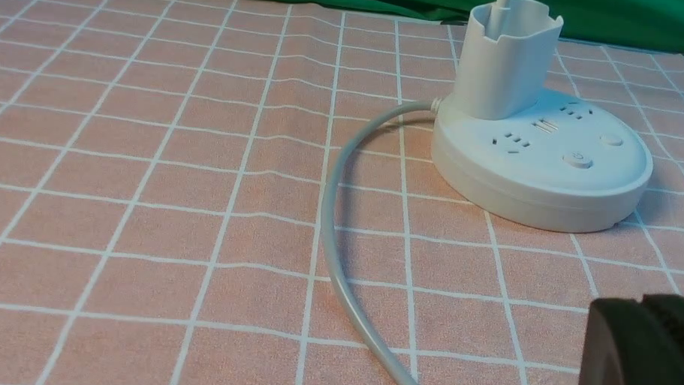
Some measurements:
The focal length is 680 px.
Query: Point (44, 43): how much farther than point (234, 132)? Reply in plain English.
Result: The distance from the camera to point (44, 43) exceeds that to point (234, 132) by 69 mm.
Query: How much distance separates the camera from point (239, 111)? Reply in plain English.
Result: Looking through the camera, point (239, 111) is about 448 mm away.
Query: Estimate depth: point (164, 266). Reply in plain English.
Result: The z-distance from the camera to point (164, 266) is 325 mm.
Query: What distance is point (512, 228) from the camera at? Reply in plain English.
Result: The estimated depth of point (512, 228) from the camera is 377 mm.
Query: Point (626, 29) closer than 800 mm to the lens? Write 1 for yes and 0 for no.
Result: 1
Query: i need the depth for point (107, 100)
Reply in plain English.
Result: The depth of point (107, 100) is 441 mm.
